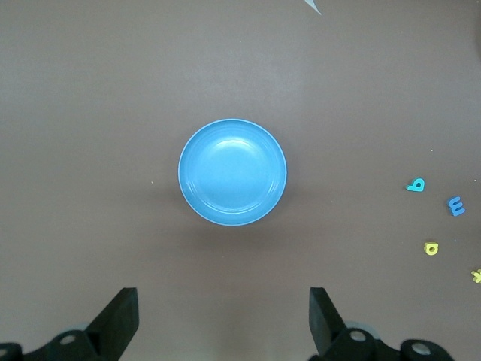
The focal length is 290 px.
up or down in the cam view to aim at the blue plate at column 233, row 168
Up.

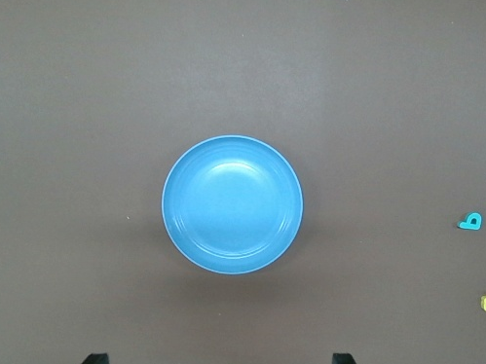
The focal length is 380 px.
up or down in the cam view to aim at the blue plate at column 233, row 198
Up.

